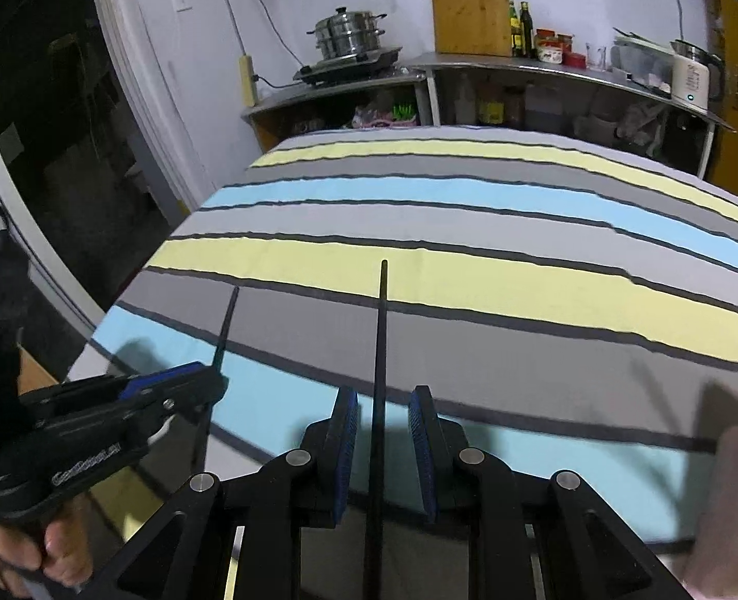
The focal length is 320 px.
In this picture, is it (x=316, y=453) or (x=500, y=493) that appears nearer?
(x=500, y=493)

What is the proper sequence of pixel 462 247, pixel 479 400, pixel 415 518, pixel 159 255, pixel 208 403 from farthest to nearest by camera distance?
1. pixel 159 255
2. pixel 462 247
3. pixel 208 403
4. pixel 479 400
5. pixel 415 518

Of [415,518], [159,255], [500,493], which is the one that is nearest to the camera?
[500,493]

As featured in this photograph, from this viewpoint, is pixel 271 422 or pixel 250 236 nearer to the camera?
pixel 271 422

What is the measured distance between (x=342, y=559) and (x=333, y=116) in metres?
1.359

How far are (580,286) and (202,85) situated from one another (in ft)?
4.180

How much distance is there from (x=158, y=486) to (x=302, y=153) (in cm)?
40.2

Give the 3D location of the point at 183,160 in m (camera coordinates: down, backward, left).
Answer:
(-0.519, -0.945, 0.683)

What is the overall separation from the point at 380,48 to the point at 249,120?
58.8cm

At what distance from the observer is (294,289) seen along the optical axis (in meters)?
0.206

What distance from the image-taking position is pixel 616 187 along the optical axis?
0.215 m

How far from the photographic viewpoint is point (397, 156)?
318 mm

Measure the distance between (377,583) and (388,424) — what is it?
0.071 meters

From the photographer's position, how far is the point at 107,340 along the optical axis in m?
0.226

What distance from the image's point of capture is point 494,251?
0.189 meters

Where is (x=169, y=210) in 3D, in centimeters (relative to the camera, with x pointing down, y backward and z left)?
(-58.6, -168.9, 127.5)

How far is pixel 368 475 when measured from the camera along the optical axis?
119 millimetres

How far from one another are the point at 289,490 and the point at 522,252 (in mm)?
182

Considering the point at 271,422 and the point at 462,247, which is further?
the point at 462,247

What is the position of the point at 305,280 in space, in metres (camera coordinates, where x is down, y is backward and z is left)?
(-0.013, -0.210, 0.042)

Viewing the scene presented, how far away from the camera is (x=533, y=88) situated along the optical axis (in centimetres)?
91.7

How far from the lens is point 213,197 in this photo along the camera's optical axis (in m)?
0.367

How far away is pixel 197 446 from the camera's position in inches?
5.64
